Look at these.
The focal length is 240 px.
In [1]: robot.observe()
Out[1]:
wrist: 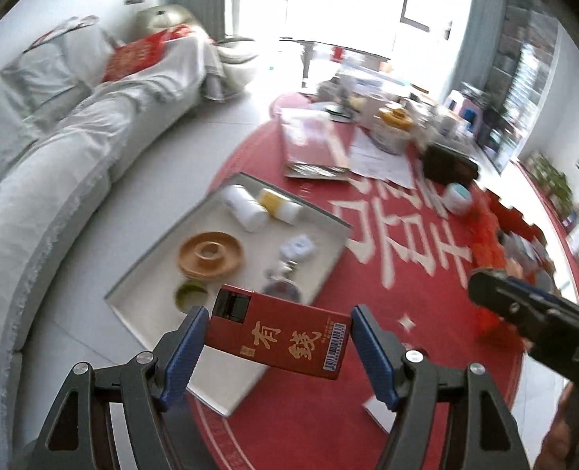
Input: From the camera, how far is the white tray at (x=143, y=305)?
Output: Close to 25.9 centimetres.
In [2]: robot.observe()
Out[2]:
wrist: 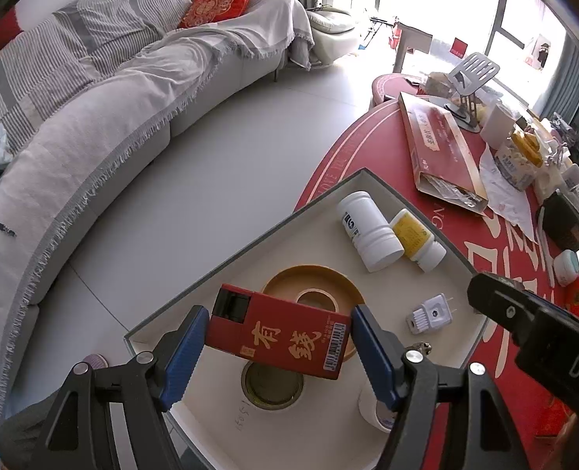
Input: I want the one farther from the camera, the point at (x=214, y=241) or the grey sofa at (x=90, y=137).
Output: The point at (x=214, y=241).
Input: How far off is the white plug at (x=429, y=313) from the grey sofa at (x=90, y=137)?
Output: Straight line: 76.9 centimetres.
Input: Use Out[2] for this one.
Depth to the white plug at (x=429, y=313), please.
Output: Close to 18.0 centimetres.
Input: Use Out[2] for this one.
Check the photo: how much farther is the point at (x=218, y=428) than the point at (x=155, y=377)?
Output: The point at (x=218, y=428) is 7.9 centimetres farther back.
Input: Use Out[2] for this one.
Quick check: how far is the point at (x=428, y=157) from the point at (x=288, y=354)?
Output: Just about 31.8 centimetres.
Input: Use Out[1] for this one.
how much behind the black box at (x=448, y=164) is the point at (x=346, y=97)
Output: 17.7 centimetres behind.
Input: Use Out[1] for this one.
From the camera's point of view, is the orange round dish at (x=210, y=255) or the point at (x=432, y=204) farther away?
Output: It would be the point at (x=432, y=204).
